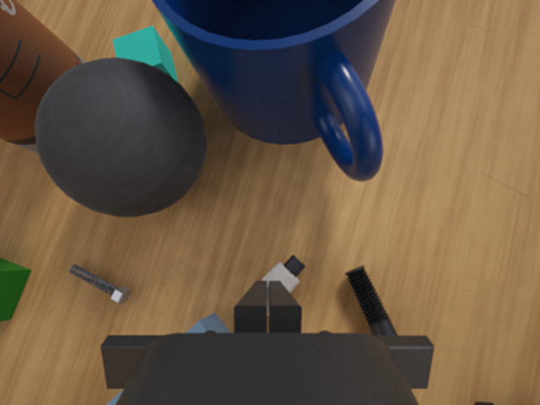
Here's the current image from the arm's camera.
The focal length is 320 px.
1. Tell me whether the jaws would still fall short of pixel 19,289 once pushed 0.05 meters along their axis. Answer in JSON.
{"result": false}
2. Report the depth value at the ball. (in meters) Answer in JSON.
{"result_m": 0.110}
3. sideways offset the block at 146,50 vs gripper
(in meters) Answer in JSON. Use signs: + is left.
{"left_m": 0.061}
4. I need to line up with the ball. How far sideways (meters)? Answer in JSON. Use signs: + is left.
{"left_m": 0.050}
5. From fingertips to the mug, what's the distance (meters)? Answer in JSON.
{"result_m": 0.091}
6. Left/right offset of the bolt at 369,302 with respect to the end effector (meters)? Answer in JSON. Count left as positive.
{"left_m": -0.044}
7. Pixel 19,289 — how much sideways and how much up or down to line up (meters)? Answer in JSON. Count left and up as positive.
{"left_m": 0.130, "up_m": -0.014}
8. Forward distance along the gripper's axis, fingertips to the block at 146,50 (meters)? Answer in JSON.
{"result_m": 0.046}
